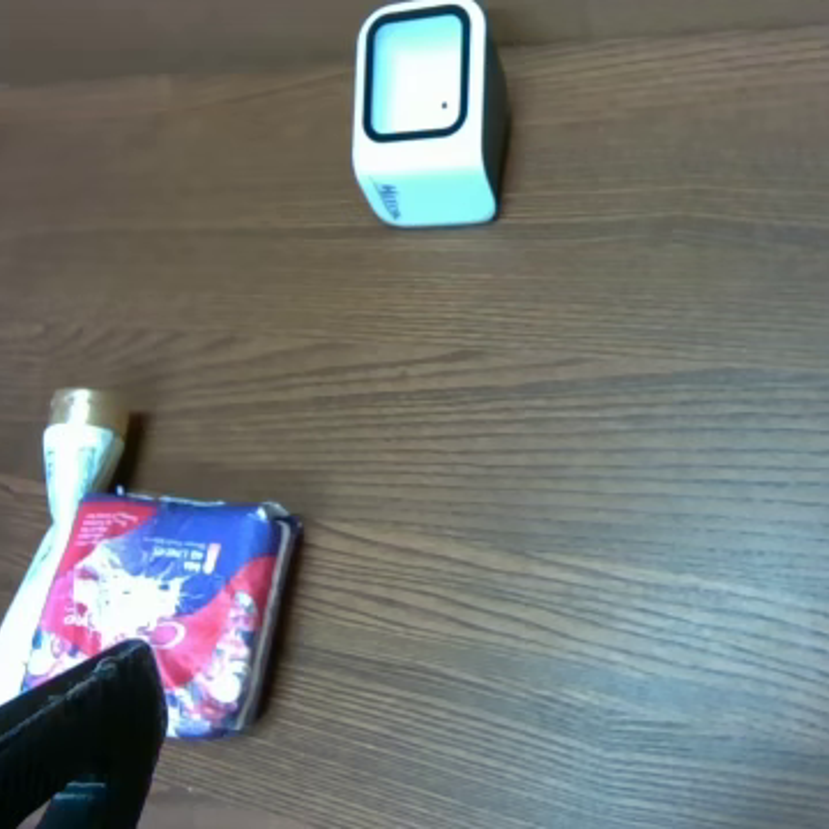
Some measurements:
The small white box-shaped scanner: offset from the fingertips, in the hand frame? (Unit: cm)

left by 5.9 cm, then up by 3.9 cm, then forward by 42.5 cm

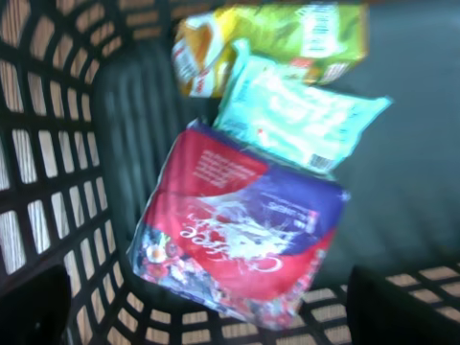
The teal packet: offset from the fingertips, in the hand frame? (Unit: cm)

right by 7.3 cm, then up by 0.3 cm, then forward by 16.4 cm

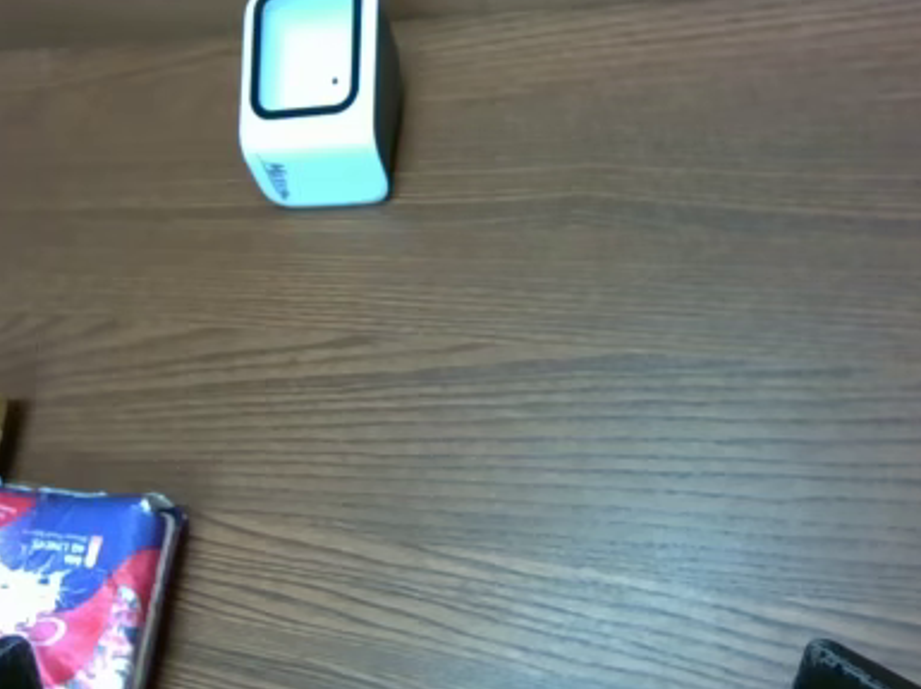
The small white box-shaped scanner: offset from the fingertips, in the hand frame? (Unit: cm)

left by 5.8 cm, then up by 3.5 cm, then forward by 42.3 cm

